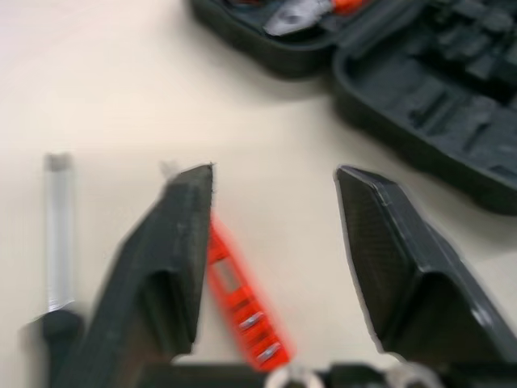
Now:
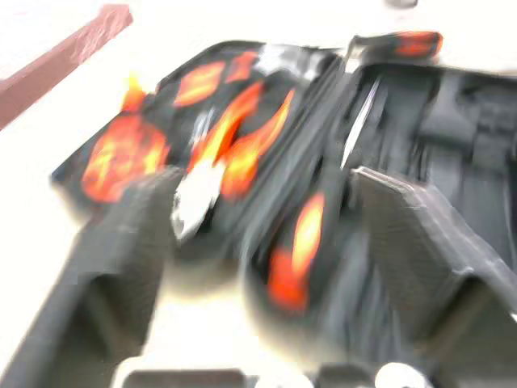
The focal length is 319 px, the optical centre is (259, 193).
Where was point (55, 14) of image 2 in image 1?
out of view
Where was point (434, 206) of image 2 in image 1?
on the gripper
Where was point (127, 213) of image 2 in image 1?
on the gripper
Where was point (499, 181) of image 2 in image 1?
out of view
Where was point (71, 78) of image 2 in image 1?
out of view
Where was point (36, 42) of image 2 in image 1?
out of view
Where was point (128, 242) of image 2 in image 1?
on the gripper
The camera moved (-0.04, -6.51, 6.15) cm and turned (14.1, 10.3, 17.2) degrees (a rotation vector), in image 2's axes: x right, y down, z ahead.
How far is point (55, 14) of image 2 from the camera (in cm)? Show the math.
Same point in image 1: out of view, so can't triangulate
Depth by eye ≈ 51.7 cm
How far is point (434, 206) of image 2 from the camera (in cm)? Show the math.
Same point in image 1: it moves with the camera, so can't triangulate
Depth by eye ≈ 7.0 cm
